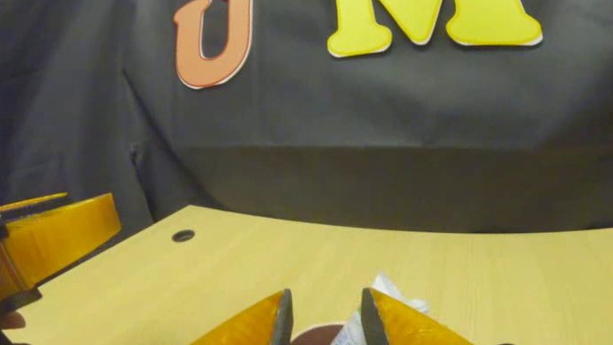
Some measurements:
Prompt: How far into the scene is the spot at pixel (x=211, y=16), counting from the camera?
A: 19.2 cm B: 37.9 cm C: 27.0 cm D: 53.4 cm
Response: D

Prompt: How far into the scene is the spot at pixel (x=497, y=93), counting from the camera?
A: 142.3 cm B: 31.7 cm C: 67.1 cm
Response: B

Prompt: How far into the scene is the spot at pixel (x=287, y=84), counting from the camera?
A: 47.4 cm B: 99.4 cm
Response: A

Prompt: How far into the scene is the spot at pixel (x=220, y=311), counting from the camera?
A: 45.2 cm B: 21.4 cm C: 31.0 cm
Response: C

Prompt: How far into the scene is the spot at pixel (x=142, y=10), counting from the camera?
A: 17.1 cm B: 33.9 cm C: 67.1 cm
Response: C

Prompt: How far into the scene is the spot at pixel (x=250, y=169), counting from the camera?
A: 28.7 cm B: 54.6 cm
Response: B

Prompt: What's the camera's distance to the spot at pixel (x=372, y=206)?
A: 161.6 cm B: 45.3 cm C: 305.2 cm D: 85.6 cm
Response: B

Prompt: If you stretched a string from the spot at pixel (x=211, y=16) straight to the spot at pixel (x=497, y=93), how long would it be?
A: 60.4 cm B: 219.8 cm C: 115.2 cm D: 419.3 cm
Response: A

